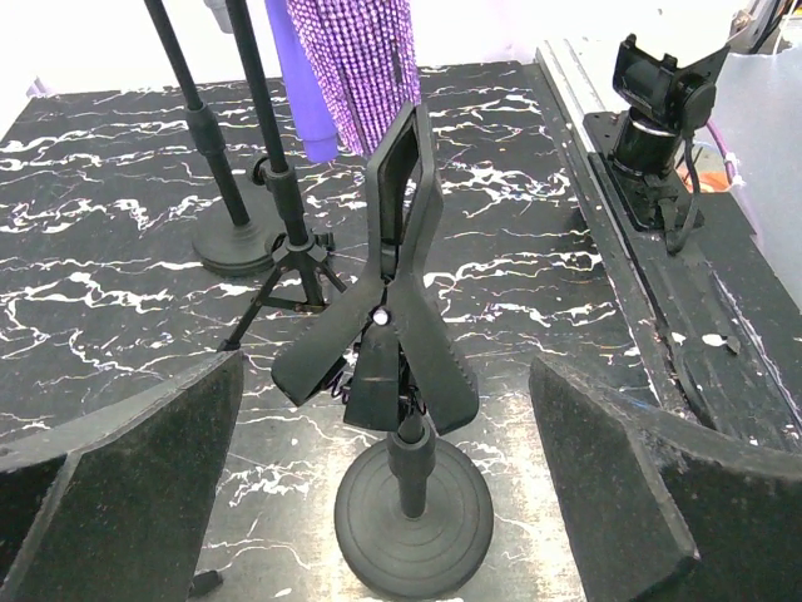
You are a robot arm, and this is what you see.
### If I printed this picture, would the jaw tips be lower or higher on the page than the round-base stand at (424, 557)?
higher

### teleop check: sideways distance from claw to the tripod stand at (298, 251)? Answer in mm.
left by 67 mm

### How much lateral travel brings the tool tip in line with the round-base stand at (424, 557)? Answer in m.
right by 0.023 m

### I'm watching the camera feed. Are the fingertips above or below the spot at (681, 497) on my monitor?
above

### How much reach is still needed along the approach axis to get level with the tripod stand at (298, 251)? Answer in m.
0.181 m

